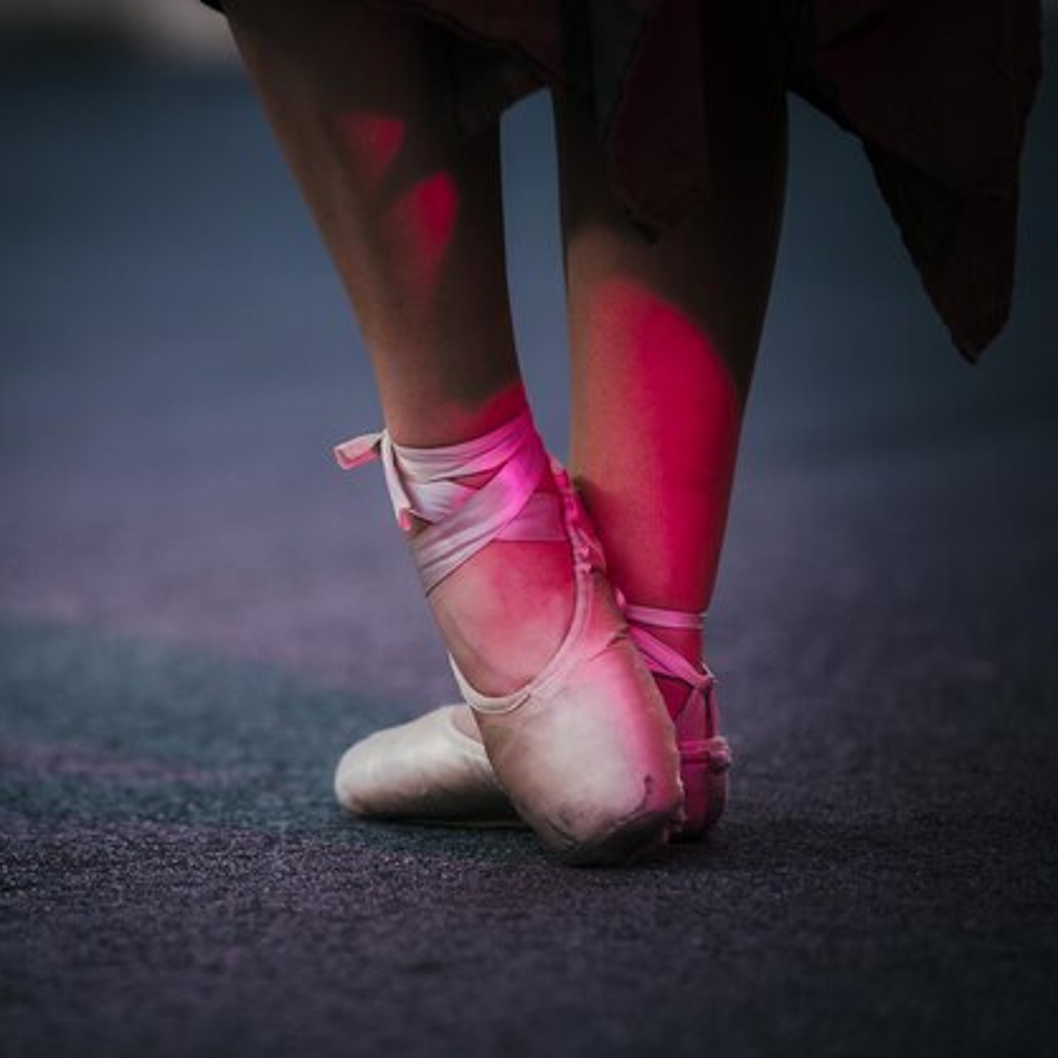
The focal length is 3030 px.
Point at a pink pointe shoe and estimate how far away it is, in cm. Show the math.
Pixel: (554, 719)
Edges: (452, 450), (584, 861)
Size in pixels = sqrt((584 - 452)**2 + (861 - 450)**2) = 432 px
True size ~ 20.5 cm
Depth = focal length * true size / size in pixels = 3030 * 20.5 / 432 = 143.8 cm
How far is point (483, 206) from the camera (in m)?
1.447
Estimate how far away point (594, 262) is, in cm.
147.1
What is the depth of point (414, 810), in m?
1.551
